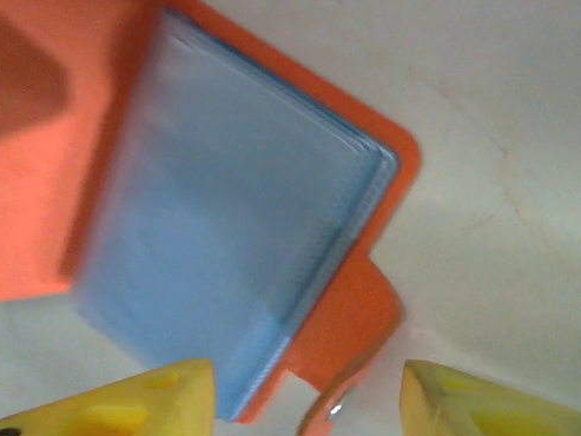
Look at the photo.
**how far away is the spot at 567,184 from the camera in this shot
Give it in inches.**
about 3.4 in

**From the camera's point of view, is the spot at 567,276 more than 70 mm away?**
yes

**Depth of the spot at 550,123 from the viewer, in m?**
about 0.086 m

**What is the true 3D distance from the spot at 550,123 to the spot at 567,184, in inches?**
about 0.5 in

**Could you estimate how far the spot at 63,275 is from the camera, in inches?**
about 6.1 in

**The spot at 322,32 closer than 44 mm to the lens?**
no

